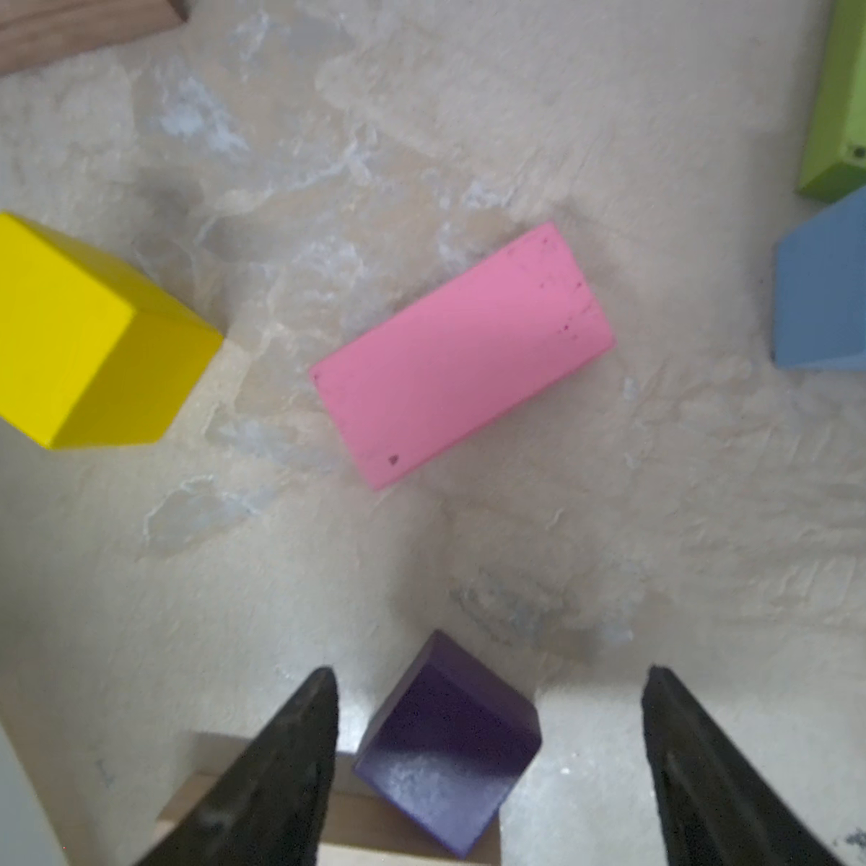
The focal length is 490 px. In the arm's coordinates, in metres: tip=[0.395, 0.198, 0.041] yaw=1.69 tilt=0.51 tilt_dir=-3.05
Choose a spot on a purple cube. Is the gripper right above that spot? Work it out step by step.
Purple cube: pixel (450, 744)
Spot straight below the gripper: (495, 666)
Gap right in the image ~ -0.009 m
Gap up in the image ~ -0.012 m
Image right, in the arm's axes = (cos(yaw), sin(yaw)) = (cos(1.69), sin(1.69)) = (-0.119, 0.993)
Image up, in the arm's axes = (-sin(yaw), cos(yaw)) = (-0.993, -0.119)
Move = gap right * image right + gap up * image up = -0.009 * (-0.119, 0.993) + (-0.012) * (-0.993, -0.119) = (0.013, -0.008) m
New position = tip + move = (0.395, 0.198) + (0.013, -0.008) = (0.408, 0.190) m
Distance to move = sqrt(0.013**2 + (-0.008)**2) = 0.015 m
Lined up (within 0.02 m)? 0.015 < 0.02, so yes
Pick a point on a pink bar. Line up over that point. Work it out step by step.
Pink bar: pixel (512, 326)
Spot straight below the gripper: (495, 666)
Gap right in the image ~ 0.003 m
Gap up in the image ~ 0.071 m
Image right, in the arm's axes = (cos(yaw), sin(yaw)) = (cos(1.69), sin(1.69)) = (-0.119, 0.993)
Image up, in the arm's axes = (-sin(yaw), cos(yaw)) = (-0.993, -0.119)
Move = gap right * image right + gap up * image up = 0.003 * (-0.119, 0.993) + 0.071 * (-0.993, -0.119) = (-0.071, -0.005) m
New position = tip + move = (0.395, 0.198) + (-0.071, -0.005) = (0.324, 0.193) m
Distance to move = sqrt((-0.071)**2 + (-0.005)**2) = 0.071 m
Already lined up (within 0.02 m)? 0.071 >= 0.02, so no
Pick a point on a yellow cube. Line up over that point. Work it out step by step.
Yellow cube: pixel (55, 335)
Spot straight below the gripper: (495, 666)
Gap right in the image ~ -0.081 m
Gap up in the image ~ 0.065 m
Image right, in the arm's axes = (cos(yaw), sin(yaw)) = (cos(1.69), sin(1.69)) = (-0.119, 0.993)
Image up, in the arm's axes = (-sin(yaw), cos(yaw)) = (-0.993, -0.119)
Move = gap right * image right + gap up * image up = -0.081 * (-0.119, 0.993) + 0.065 * (-0.993, -0.119) = (-0.055, -0.088) m
New position = tip + move = (0.395, 0.198) + (-0.055, -0.088) = (0.340, 0.110) m
Distance to move = sqrt((-0.055)**2 + (-0.088)**2) = 0.104 m
Already lined up (within 0.02 m)? 0.104 >= 0.02, so no
